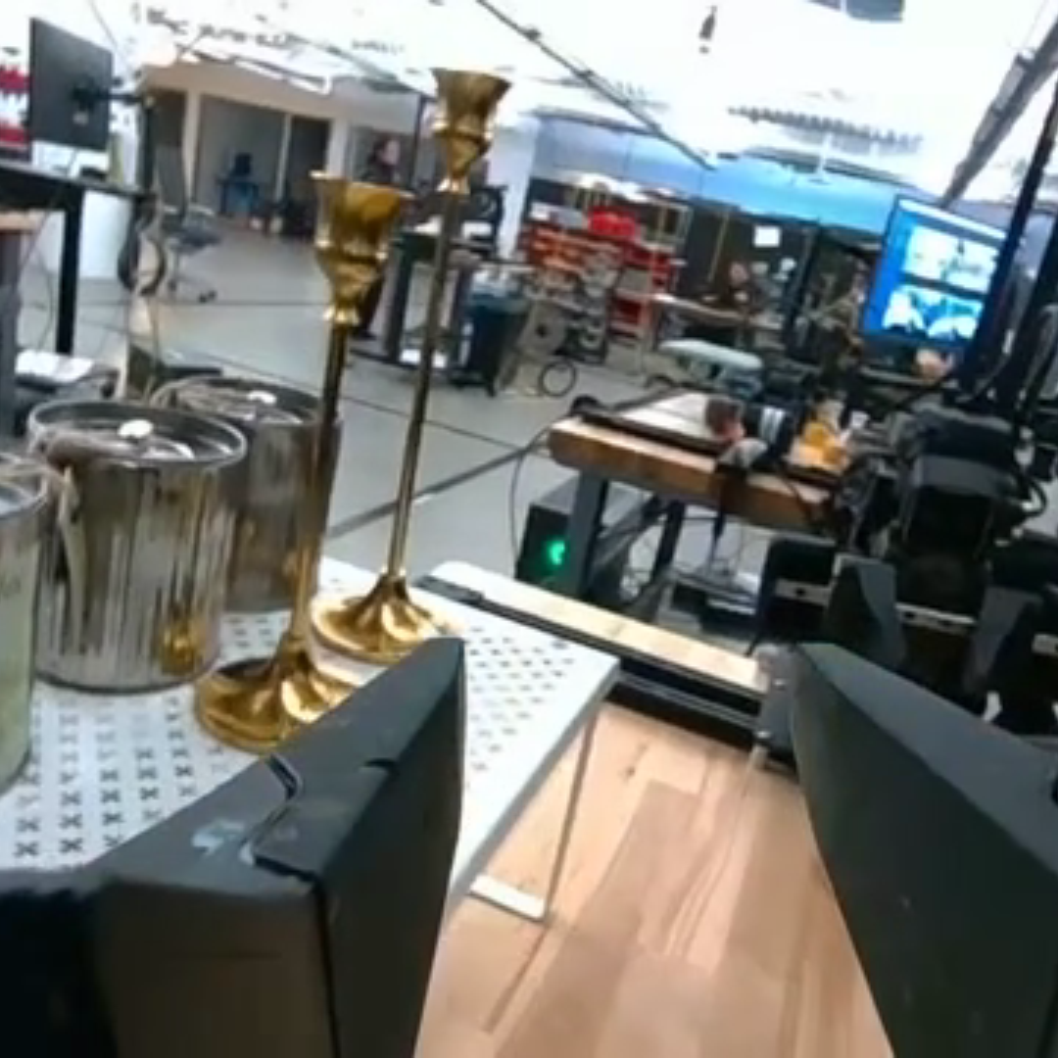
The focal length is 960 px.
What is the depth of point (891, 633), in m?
0.533
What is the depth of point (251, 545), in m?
0.423
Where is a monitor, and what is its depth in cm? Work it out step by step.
Location: (936, 265)
Opposite edges: (914, 346), (950, 213)
Apparent size = √((950 − 914)² + (346 − 213)²) = 138 px
Actual size ≈ 38.2 cm
Depth = focal length × actual size / apparent size = 960 × 38.2 / 138 = 265.7 cm
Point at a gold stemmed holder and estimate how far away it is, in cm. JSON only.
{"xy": [374, 627], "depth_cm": 42.2}
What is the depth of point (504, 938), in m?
0.521
